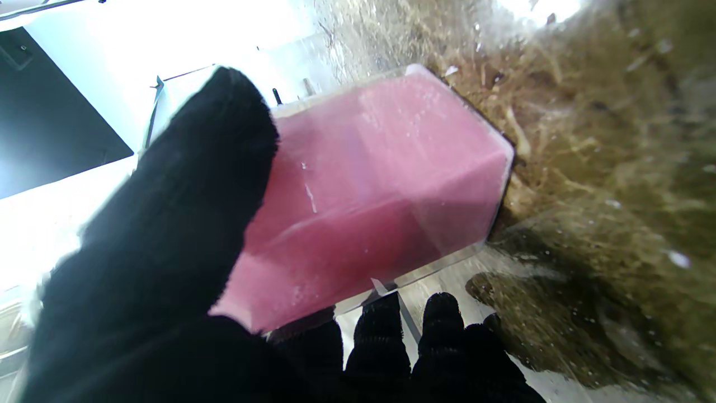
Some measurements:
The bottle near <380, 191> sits eight centimetres from the camera.
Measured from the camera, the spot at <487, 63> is nine centimetres away.
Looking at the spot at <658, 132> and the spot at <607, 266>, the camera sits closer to the spot at <658, 132>.
